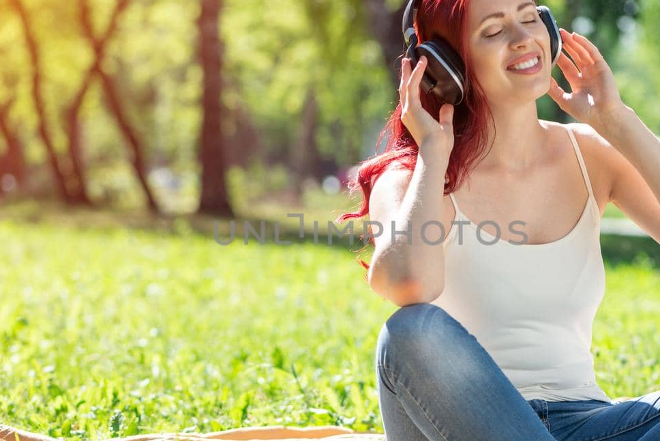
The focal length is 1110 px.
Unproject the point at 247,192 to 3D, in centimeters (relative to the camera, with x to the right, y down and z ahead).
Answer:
(-254, -85, 3440)

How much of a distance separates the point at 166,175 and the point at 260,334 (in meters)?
57.1

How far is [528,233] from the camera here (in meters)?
3.45

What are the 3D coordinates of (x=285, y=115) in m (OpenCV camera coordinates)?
(-1.80, -4.26, 44.91)

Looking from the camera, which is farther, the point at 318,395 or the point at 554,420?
the point at 318,395

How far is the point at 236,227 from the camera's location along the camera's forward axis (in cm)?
1653

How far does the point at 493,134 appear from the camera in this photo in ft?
12.0

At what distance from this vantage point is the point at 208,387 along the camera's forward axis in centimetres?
530

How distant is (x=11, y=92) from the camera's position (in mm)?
33790

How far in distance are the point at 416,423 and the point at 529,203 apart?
860mm

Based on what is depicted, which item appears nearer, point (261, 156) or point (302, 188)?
point (302, 188)

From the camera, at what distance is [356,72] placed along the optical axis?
24208mm

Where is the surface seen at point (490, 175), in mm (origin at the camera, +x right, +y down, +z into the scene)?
(526, -146, 3610)

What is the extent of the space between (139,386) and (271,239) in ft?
31.3

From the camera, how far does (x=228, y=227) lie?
16.4 metres

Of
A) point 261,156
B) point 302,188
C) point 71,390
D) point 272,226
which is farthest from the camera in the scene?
point 261,156

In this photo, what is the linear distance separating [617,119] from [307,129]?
29935 mm

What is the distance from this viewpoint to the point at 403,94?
11.4 ft

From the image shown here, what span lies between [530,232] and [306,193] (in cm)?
3067

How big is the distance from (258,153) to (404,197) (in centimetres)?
4250

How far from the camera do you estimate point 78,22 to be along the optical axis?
26.5 metres

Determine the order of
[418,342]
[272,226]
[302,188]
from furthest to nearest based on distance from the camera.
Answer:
[302,188] → [272,226] → [418,342]

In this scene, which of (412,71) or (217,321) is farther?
(217,321)
